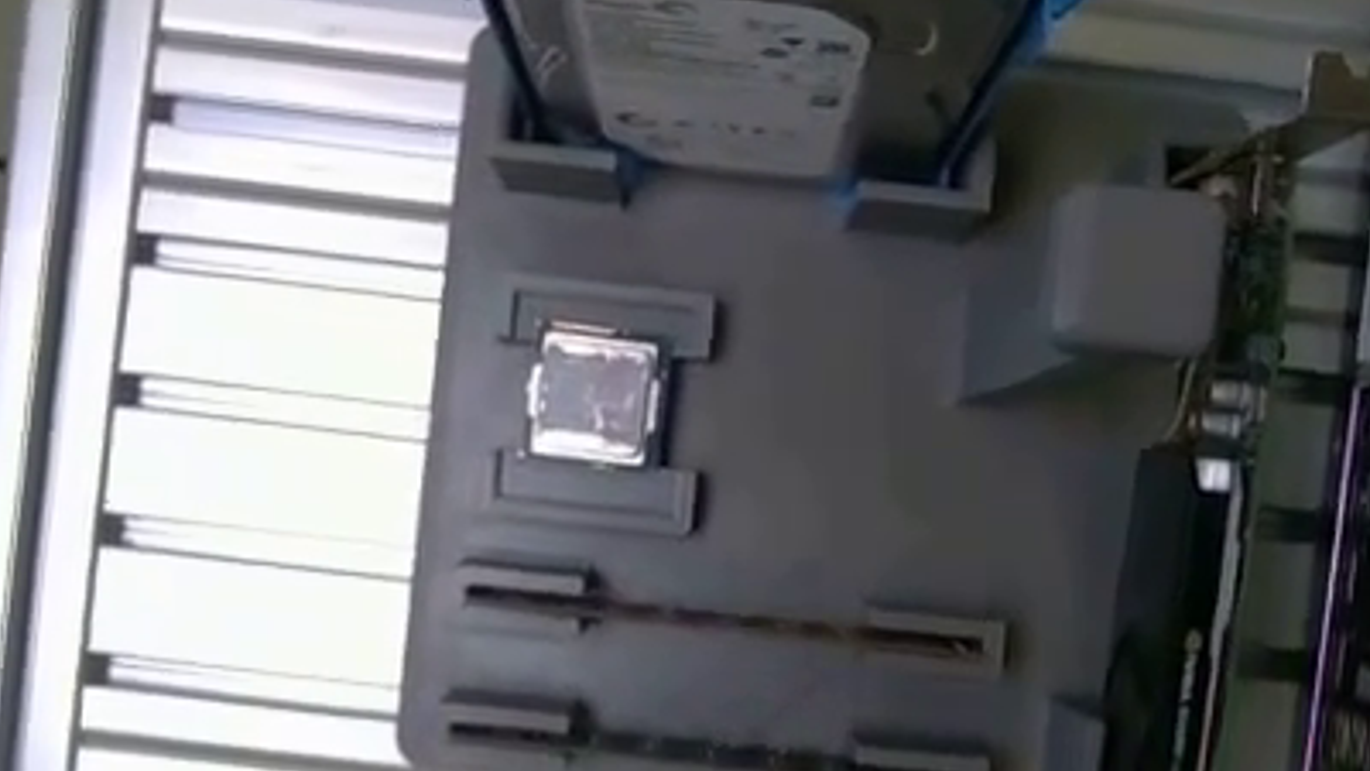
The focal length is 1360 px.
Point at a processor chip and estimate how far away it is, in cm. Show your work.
Location: (594, 382)
Endpoints: (528, 388), (660, 407)
Apparent size = √((660 − 528)² + (407 − 388)²) = 133 px
Actual size ≈ 3.5 cm
Depth = focal length × actual size ÷ apparent size = 1360 × 3.5 ÷ 133 = 35.8 cm
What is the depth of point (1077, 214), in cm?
23.7
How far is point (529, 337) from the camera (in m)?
0.363
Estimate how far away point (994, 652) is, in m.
0.350
